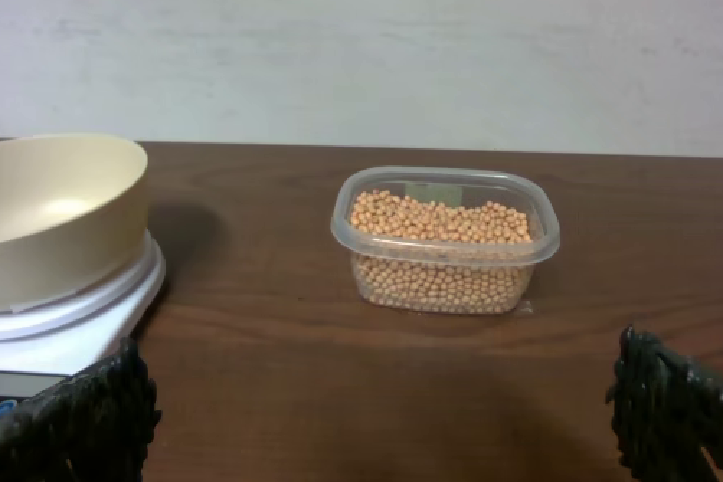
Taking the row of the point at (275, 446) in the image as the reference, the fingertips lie above it.
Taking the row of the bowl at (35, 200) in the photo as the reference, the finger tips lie below it.
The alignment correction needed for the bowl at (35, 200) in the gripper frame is 11 in to the left and 3 in down.
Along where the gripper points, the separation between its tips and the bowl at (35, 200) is 11 in.
